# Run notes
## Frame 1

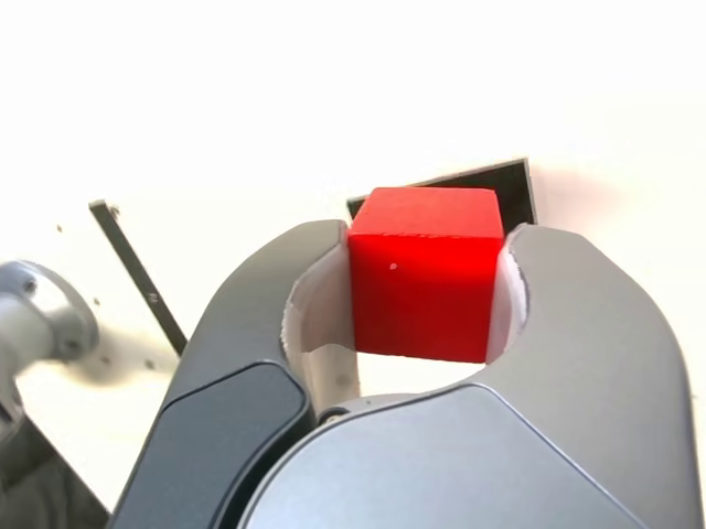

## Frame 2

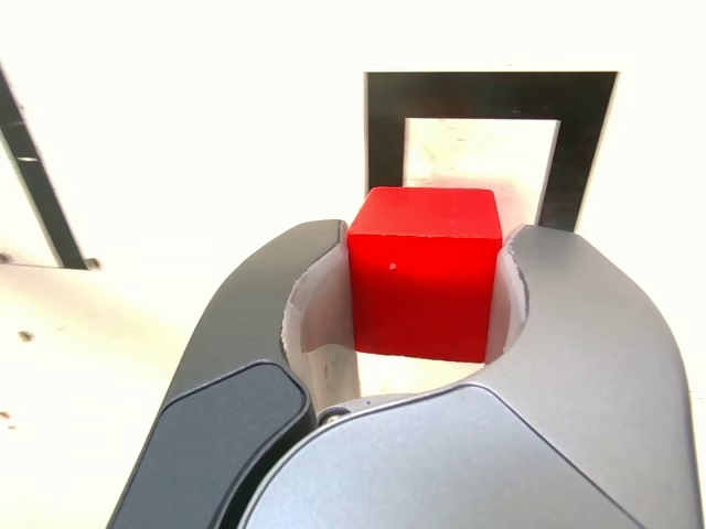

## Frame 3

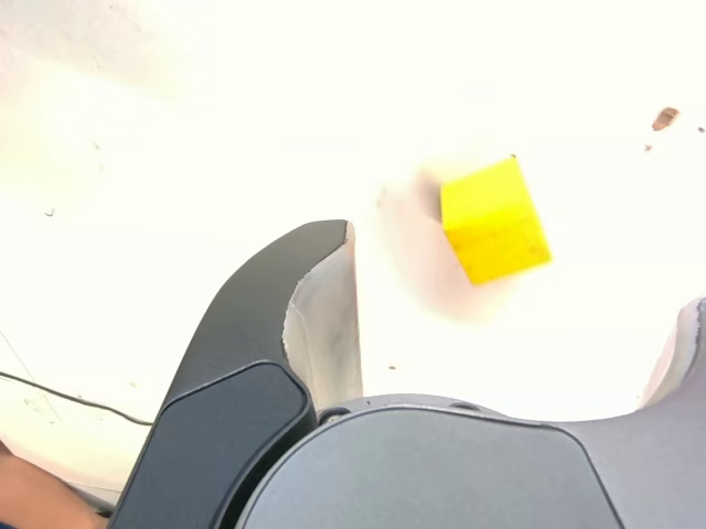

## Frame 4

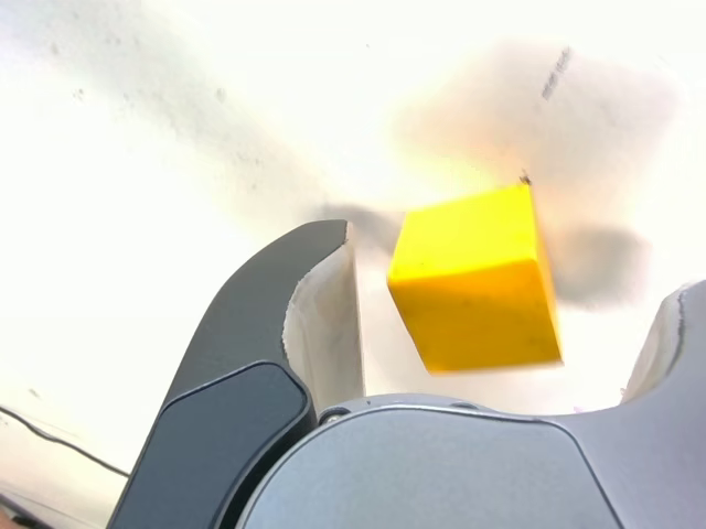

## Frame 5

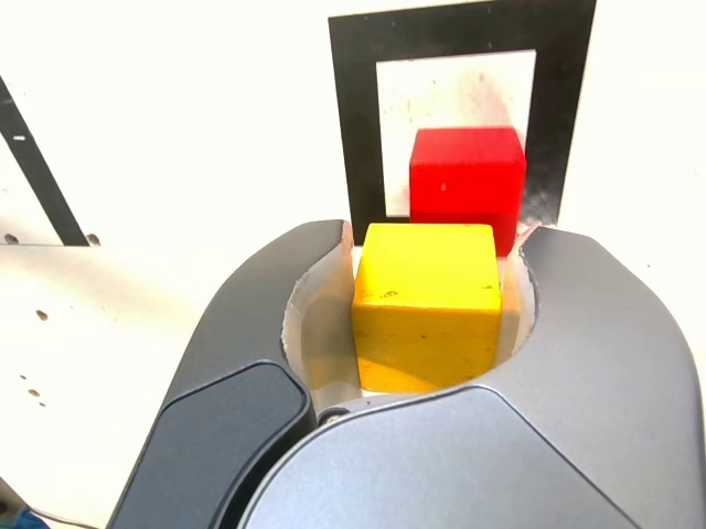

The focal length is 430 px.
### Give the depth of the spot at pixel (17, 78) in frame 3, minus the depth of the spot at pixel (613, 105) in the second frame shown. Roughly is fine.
0.06 m.

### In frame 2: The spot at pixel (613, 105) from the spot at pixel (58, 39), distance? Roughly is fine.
Around 0.24 m.

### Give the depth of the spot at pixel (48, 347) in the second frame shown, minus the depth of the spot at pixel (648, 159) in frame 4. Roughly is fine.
0.19 m.

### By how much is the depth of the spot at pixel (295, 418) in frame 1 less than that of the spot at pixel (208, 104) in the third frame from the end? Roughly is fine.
0.16 m.

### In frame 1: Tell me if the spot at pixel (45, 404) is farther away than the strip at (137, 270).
Yes.

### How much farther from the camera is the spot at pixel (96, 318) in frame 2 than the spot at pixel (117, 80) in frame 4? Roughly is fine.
0.13 m.

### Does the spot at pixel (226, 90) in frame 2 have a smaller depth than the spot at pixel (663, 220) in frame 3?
Yes.

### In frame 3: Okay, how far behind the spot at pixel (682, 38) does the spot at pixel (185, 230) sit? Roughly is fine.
Around 0.11 m.

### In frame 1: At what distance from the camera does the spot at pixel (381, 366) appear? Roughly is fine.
Around 0.30 m.

